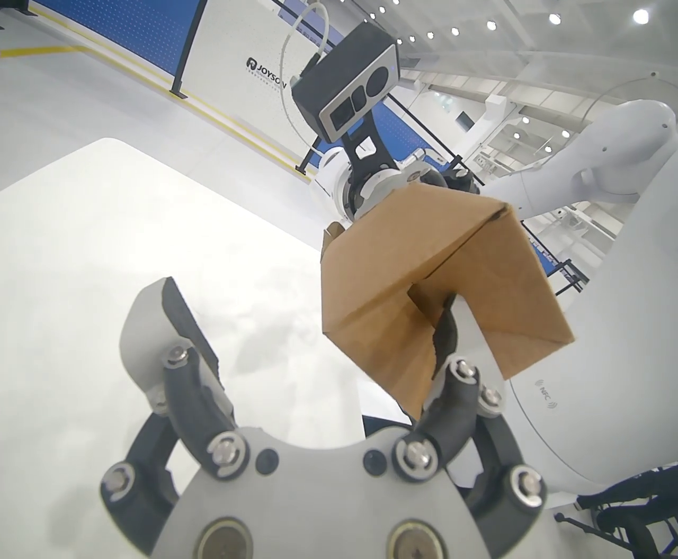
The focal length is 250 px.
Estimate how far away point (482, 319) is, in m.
0.120
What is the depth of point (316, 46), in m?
2.206
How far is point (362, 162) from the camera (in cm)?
23.6
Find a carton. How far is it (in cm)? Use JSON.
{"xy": [402, 255], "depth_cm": 10.6}
